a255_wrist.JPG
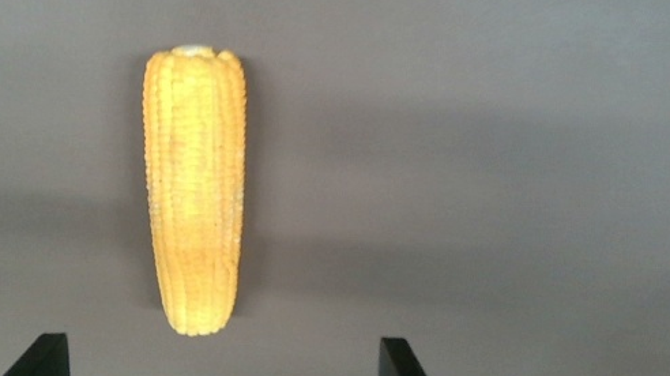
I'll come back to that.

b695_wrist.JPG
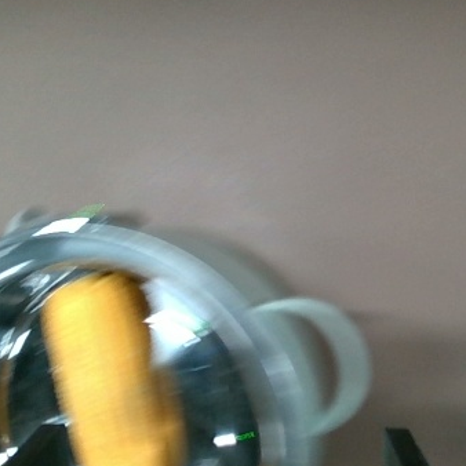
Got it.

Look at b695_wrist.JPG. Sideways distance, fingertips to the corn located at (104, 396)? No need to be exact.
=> The left-right offset of the corn located at (104, 396) with respect to the end effector is 78 millimeters left.
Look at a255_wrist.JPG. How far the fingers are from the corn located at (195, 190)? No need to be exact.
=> From the end effector fingertips to the corn located at (195, 190) it is 103 millimeters.
